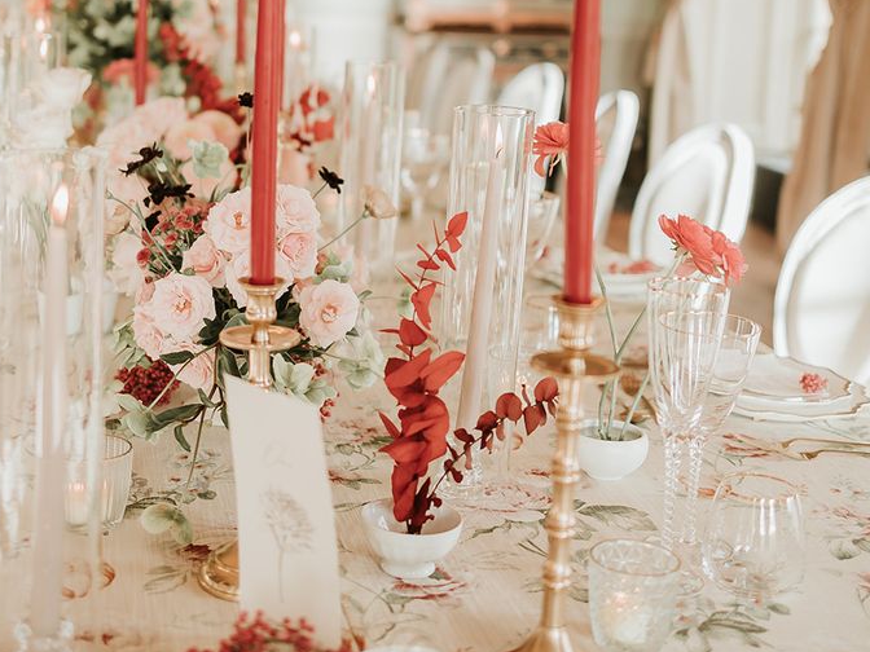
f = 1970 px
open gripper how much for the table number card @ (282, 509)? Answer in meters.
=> 0.059 meters
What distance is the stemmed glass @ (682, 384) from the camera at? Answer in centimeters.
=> 149.0 centimeters
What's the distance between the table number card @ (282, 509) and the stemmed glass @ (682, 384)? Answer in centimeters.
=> 39.7 centimeters
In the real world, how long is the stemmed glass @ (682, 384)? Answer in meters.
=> 0.212 meters
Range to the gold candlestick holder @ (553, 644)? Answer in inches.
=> 48.1 inches
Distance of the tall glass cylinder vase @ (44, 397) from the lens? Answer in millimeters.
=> 1179 millimeters
